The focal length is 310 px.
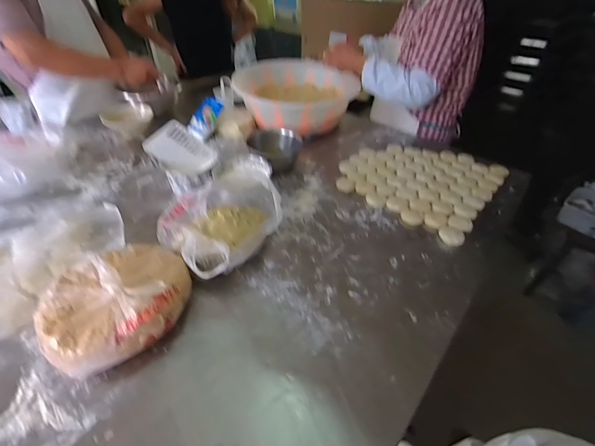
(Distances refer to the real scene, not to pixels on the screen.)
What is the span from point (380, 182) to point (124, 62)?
946 millimetres

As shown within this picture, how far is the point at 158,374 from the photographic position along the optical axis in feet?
1.71

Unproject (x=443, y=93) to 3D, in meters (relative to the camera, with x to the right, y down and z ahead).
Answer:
(0.508, -0.451, 1.065)

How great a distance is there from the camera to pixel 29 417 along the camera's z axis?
0.46 metres

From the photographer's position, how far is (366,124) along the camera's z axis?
123.7 cm

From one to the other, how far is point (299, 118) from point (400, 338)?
0.77 meters

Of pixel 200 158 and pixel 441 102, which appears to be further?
pixel 441 102

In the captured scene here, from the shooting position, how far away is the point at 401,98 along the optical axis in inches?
41.09

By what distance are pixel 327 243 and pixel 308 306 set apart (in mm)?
179

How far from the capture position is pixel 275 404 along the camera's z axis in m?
0.49

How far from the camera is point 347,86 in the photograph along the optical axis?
1188 mm

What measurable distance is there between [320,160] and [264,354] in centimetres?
65.7

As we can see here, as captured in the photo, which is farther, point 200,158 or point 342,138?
point 342,138

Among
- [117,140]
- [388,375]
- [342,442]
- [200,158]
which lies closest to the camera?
[342,442]

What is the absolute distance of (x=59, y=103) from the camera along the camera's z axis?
1135 mm

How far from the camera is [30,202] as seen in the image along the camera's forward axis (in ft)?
2.67

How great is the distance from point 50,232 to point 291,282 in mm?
545

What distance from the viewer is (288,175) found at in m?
0.96

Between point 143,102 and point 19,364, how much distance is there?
36.49 inches

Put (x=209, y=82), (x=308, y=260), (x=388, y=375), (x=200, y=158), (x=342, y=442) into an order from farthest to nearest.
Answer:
(x=209, y=82), (x=200, y=158), (x=308, y=260), (x=388, y=375), (x=342, y=442)

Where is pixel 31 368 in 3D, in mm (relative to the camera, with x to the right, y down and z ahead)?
(-446, 244, 512)

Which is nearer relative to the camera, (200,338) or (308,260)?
(200,338)

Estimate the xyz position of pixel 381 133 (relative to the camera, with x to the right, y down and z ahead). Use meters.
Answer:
(0.323, -0.346, 1.181)
